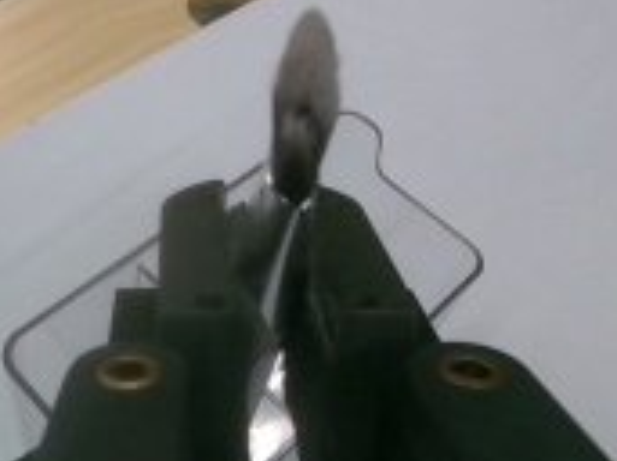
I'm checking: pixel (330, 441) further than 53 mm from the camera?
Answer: yep
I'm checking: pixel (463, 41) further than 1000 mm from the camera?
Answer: nope
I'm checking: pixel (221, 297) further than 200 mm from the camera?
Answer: nope
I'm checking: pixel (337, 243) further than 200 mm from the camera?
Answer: nope
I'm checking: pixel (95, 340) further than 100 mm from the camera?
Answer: yep
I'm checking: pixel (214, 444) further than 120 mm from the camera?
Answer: nope
